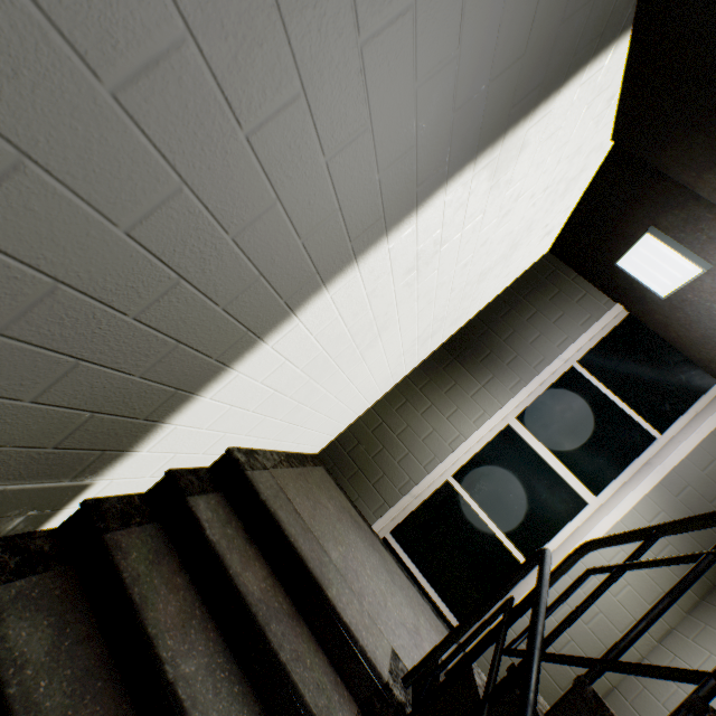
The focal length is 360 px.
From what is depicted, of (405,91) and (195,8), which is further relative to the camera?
(405,91)

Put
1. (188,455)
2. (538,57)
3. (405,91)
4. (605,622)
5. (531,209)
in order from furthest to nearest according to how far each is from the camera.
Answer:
(605,622) > (531,209) > (188,455) > (538,57) > (405,91)

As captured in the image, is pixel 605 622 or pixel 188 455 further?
pixel 605 622

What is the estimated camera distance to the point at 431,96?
107 centimetres

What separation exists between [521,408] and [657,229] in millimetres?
1889

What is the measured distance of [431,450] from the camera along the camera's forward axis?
141 inches

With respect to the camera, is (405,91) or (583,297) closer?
(405,91)

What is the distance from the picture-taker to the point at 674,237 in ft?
9.02

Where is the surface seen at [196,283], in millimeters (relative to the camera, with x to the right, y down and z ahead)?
(-451, -208, 999)

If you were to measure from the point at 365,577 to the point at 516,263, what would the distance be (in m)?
2.96

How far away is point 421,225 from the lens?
1.61 meters

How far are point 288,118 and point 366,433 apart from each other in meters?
3.21

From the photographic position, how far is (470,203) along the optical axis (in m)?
1.78

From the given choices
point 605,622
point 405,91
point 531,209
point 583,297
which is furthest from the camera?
point 583,297

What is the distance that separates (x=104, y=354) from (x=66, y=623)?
1.01 metres

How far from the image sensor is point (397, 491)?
3.52 m

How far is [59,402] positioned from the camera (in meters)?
0.99

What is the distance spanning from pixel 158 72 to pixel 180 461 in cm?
161

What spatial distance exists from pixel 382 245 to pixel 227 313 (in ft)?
2.33

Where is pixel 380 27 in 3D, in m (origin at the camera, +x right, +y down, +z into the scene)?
(0.05, -0.75, 0.81)

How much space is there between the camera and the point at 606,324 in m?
3.80

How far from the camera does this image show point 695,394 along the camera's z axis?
351cm

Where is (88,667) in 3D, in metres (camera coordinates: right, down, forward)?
(-0.89, 1.03, 1.19)
